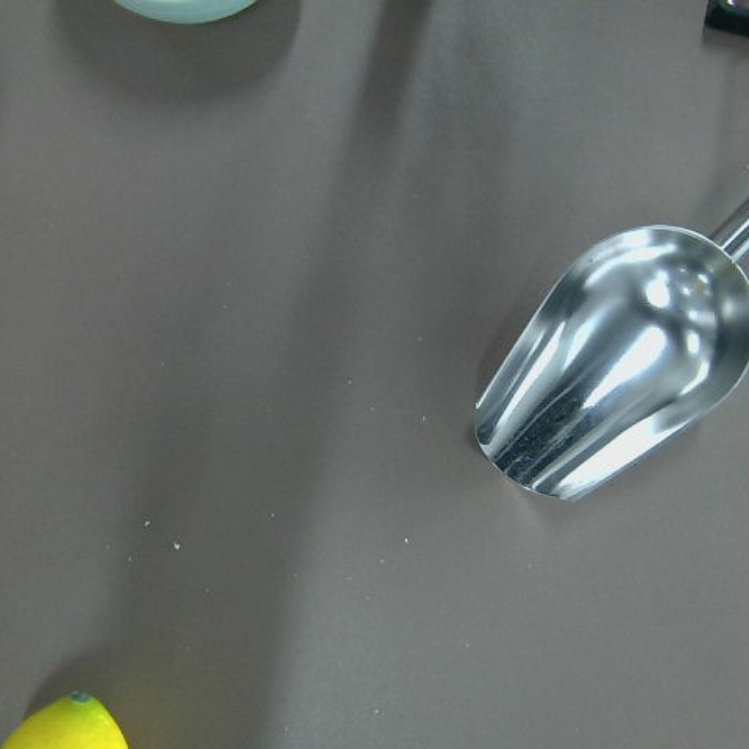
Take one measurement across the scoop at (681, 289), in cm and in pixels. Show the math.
Actual size ≈ 8.7 cm
Endpoints: (640, 228), (740, 377)
Size in the image = sqrt((740 - 640)^2 + (377 - 228)^2) = 179 px
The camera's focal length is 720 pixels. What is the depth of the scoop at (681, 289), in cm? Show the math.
Depth = focal length * actual size / size in the image = 720 * 8.7 / 179 = 35.0 cm
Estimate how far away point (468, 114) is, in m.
0.390
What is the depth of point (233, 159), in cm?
38.7
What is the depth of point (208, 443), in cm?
37.4
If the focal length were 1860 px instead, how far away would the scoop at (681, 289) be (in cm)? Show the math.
Depth = focal length * actual size / size in the image = 1860 * 8.7 / 179 = 90.4 cm
